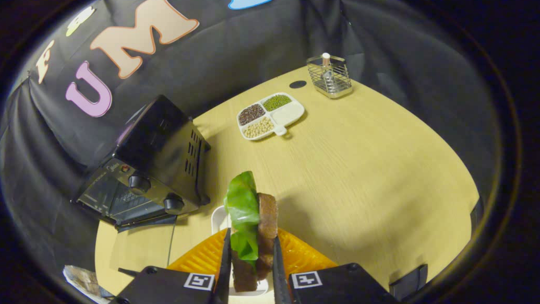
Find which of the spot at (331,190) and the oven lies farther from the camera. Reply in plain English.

That would be the spot at (331,190).

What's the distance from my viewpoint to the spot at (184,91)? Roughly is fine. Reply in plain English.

Roughly 22 inches from the viewpoint.

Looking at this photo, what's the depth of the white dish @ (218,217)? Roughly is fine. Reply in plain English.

Estimated at 8 inches.

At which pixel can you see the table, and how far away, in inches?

(357,176), 9 inches

